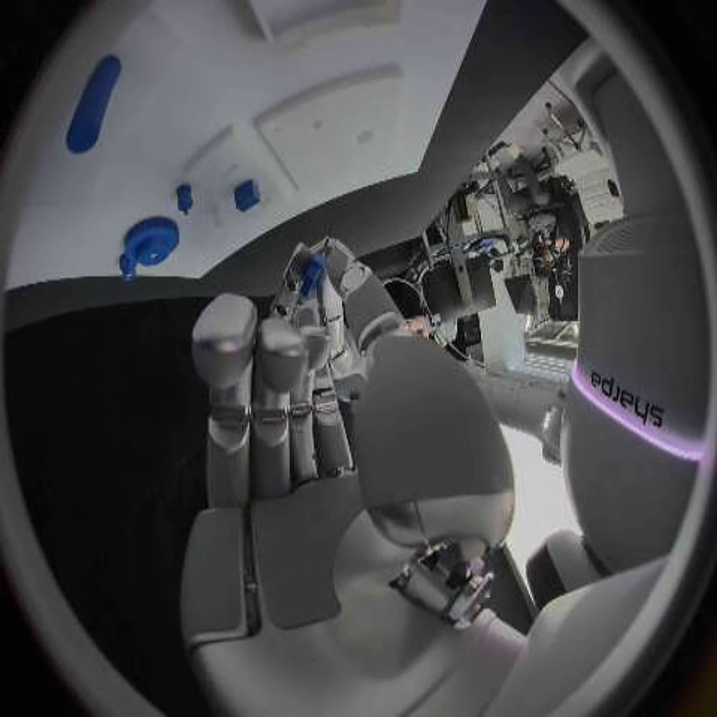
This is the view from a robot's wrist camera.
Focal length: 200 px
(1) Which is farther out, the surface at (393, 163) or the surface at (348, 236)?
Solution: surface at (348, 236)
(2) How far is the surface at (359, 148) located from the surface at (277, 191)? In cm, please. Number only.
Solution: 9.5
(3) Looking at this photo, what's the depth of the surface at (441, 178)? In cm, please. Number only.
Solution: 25.3
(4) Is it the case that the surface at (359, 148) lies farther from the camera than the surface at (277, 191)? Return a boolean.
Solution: false
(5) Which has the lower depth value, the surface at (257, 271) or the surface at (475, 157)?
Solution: surface at (475, 157)
